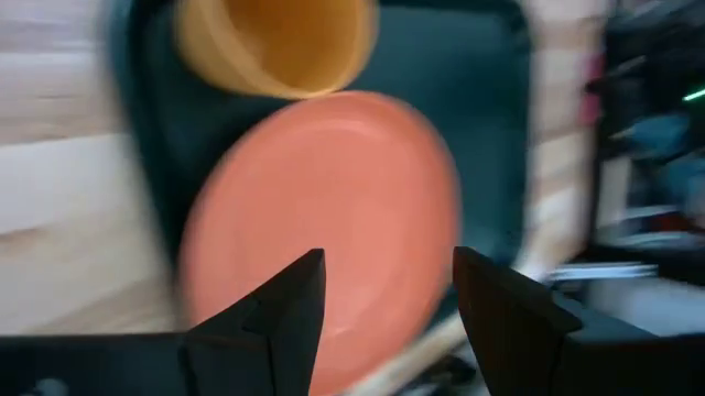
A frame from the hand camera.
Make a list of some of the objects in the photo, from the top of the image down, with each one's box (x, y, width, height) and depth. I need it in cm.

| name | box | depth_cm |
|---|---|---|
| yellow cup | [175, 0, 203, 99] | 21.1 |
| dark green tray | [108, 0, 423, 265] | 39.7 |

